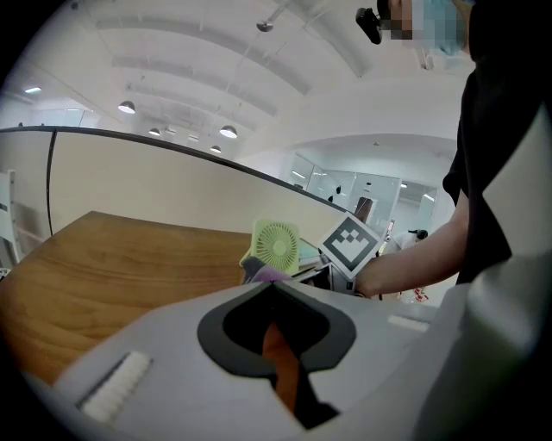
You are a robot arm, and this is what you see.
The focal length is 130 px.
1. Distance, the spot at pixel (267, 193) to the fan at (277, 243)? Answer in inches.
13.3 in
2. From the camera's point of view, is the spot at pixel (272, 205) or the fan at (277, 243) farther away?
The spot at pixel (272, 205)
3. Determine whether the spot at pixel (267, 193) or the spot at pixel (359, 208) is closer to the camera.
The spot at pixel (267, 193)
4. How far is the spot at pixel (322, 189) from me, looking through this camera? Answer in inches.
165.0 in
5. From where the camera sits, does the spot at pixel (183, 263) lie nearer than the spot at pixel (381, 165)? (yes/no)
Yes
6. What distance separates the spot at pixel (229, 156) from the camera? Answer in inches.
206.4 in
